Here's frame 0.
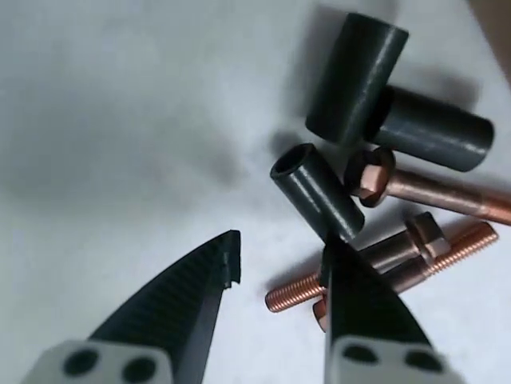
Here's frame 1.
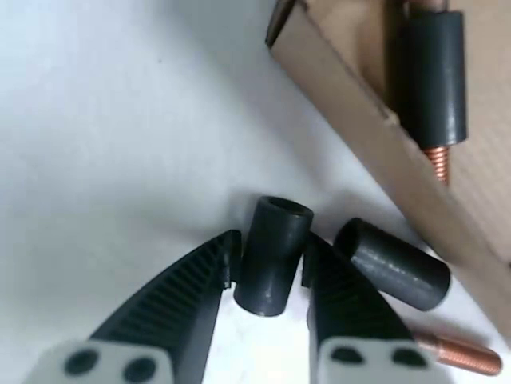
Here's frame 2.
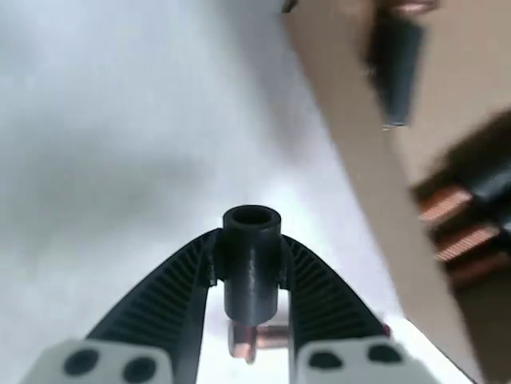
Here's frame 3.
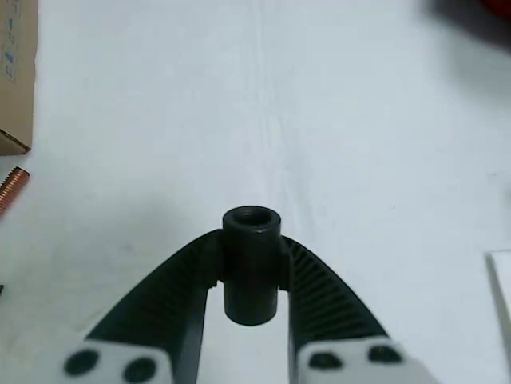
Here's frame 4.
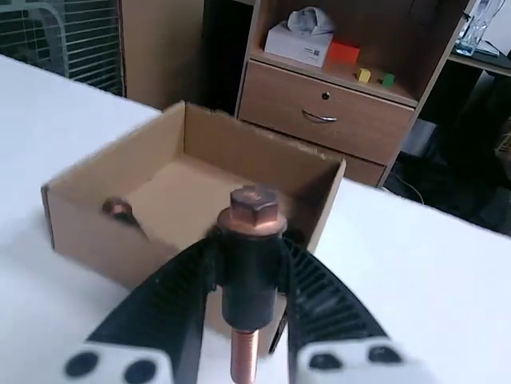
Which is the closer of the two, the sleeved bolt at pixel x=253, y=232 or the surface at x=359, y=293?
the sleeved bolt at pixel x=253, y=232
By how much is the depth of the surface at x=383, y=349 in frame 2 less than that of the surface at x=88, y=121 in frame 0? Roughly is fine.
4 centimetres
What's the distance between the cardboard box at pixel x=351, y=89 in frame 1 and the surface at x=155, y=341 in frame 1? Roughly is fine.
8 centimetres
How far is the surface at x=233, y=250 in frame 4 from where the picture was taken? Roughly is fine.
12 centimetres
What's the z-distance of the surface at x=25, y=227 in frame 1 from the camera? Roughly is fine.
14 centimetres
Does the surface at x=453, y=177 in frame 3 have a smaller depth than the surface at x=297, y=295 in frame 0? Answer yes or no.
no
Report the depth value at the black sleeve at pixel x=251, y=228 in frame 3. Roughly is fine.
12 centimetres
